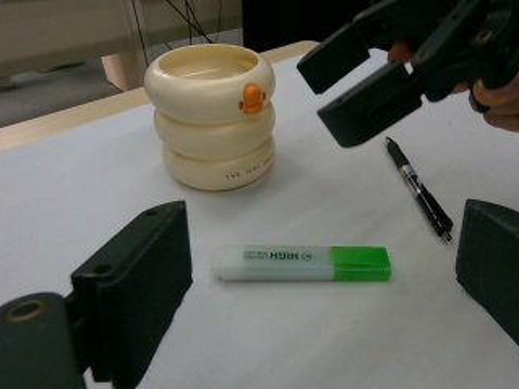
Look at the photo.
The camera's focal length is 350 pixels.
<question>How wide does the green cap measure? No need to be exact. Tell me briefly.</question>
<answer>A grasp on the green cap requires a jaw opening of about 23 millimetres.</answer>
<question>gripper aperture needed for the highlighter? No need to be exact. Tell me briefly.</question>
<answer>A grasp on the highlighter requires a jaw opening of about 22 millimetres.</answer>
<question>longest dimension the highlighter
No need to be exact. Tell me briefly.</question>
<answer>In real life, the highlighter is about 119 millimetres long.</answer>
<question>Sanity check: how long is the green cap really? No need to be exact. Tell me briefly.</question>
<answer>Measured end to end, the green cap is approximately 39 millimetres.</answer>
